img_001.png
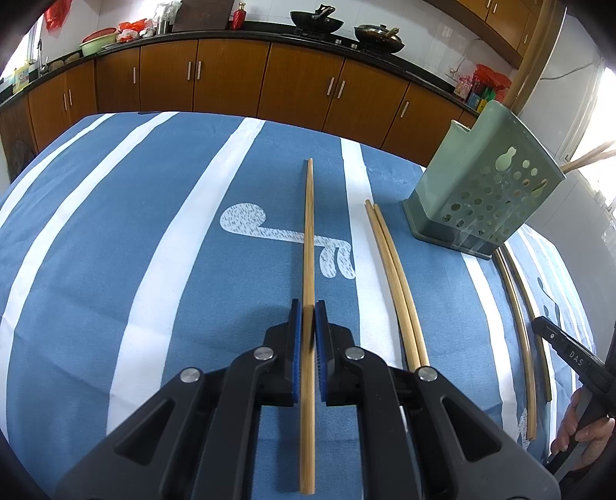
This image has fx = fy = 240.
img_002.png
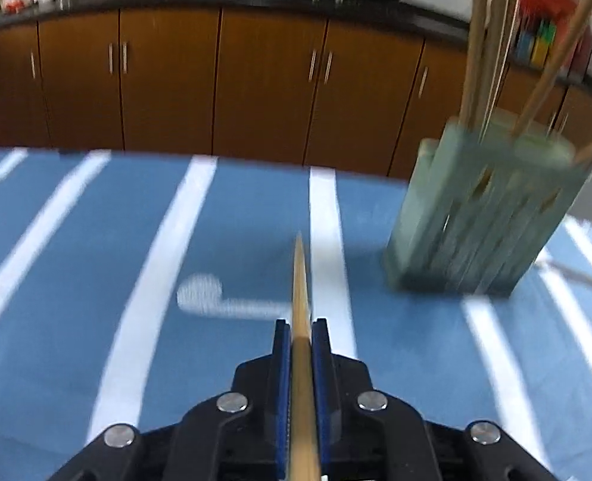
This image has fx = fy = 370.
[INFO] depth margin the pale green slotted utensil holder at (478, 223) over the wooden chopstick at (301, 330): 0.117 m
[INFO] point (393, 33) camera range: 1.160 m
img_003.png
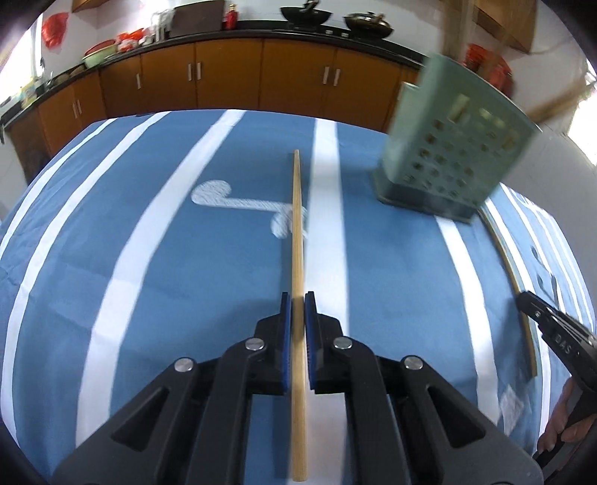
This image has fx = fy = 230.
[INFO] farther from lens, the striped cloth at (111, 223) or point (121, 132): point (121, 132)
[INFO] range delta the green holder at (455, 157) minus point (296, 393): 0.055 m
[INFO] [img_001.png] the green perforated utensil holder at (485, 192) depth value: 0.155 m
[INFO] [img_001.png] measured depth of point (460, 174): 0.150 m
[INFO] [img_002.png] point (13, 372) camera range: 0.174 m
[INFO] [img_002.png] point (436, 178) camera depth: 0.227 m
